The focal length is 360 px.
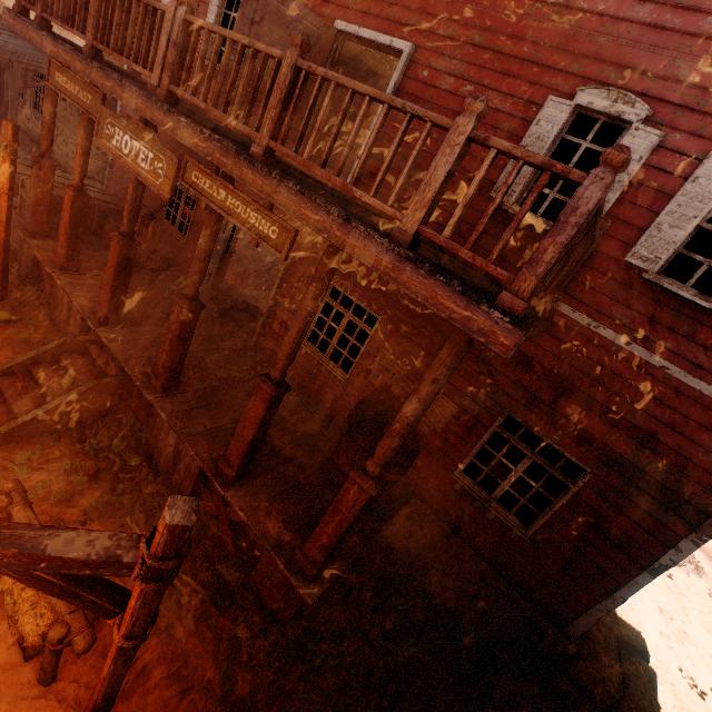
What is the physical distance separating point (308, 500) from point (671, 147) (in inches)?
257

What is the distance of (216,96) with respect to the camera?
3889 mm

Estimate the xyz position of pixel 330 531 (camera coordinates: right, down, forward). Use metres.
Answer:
(-0.29, 2.00, 4.07)

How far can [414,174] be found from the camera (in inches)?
234

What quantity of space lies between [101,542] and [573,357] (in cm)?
547

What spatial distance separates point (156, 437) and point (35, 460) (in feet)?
4.82

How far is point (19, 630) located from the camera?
140 inches

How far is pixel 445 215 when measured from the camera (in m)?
5.75

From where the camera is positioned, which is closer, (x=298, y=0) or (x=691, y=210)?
(x=691, y=210)

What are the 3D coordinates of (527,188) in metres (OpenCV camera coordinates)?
(2.49, -2.43, 5.16)

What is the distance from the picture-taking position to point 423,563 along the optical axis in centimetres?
662

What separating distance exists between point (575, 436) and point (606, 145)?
21.8ft

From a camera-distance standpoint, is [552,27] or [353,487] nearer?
[353,487]

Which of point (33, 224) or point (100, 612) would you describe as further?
point (33, 224)

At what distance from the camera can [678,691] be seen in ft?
22.7

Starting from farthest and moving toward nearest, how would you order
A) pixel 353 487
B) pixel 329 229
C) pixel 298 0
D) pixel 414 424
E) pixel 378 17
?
pixel 298 0 > pixel 378 17 > pixel 353 487 > pixel 414 424 > pixel 329 229

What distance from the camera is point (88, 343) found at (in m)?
6.15

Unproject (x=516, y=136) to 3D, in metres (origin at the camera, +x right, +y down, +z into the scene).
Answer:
(2.30, -3.14, 5.09)

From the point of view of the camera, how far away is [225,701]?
12.6 ft

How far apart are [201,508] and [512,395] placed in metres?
5.03

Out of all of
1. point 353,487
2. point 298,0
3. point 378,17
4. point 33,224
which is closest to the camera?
point 353,487

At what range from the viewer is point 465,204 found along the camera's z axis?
260 centimetres

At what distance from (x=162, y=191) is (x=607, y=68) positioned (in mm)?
5742
